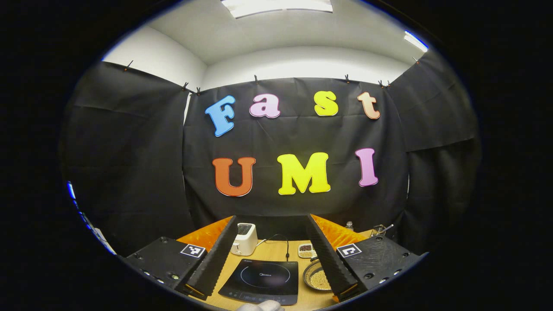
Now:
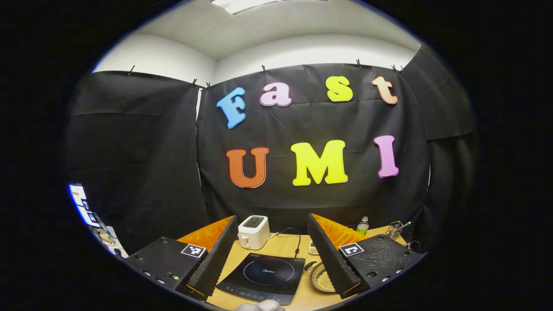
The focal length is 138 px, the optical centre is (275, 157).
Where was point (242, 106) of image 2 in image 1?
[231, 115]
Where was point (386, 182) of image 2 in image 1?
[366, 190]
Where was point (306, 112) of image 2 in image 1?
[293, 124]
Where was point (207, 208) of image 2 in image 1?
[192, 216]
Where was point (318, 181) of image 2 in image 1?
[302, 190]
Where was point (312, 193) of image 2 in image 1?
[296, 202]
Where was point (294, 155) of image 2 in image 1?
[280, 166]
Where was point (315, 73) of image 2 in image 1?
[305, 87]
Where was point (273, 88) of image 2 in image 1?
[263, 99]
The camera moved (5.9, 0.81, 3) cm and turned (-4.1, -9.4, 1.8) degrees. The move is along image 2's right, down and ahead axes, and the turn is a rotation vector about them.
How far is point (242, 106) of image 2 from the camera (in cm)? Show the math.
Same point in image 1: (231, 115)
Lens distortion: too large to triangulate
Depth by eye ≈ 91.3 cm
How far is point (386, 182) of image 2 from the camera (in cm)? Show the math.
Same point in image 1: (366, 190)
Lens distortion: too large to triangulate
Depth by eye ≈ 63.0 cm
